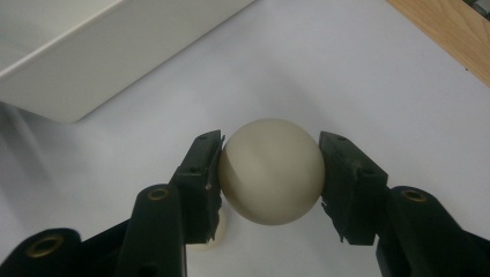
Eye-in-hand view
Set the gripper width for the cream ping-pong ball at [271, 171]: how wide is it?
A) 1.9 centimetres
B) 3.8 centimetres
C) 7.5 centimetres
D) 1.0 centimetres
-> B
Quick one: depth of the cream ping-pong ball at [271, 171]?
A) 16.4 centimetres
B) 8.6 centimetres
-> B
